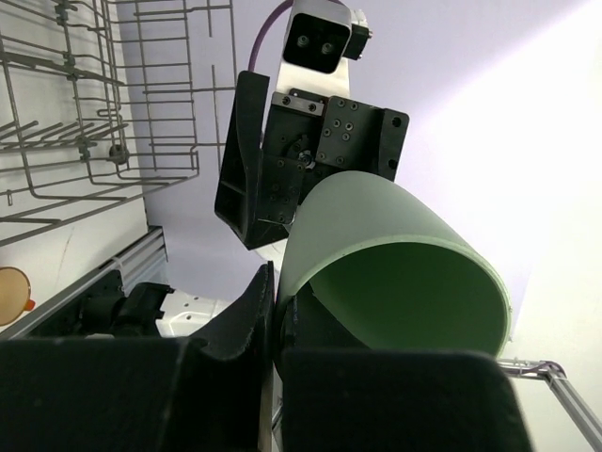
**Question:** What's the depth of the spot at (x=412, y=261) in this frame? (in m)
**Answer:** 0.174 meters

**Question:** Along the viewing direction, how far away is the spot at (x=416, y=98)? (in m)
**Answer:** 0.692 meters

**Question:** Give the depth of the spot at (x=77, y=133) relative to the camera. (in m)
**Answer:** 0.573 meters

